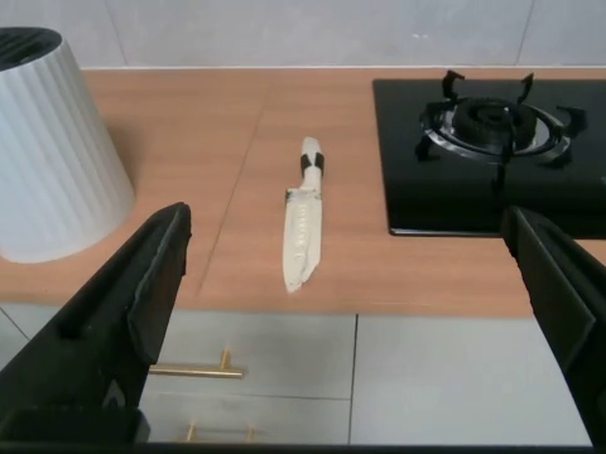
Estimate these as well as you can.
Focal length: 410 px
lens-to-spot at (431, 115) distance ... 61 cm.
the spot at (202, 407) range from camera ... 60 cm.
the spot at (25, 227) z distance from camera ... 40 cm.
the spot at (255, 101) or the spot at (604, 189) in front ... The spot at (604, 189).
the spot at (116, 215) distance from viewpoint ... 48 cm.
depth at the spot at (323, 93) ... 70 cm.
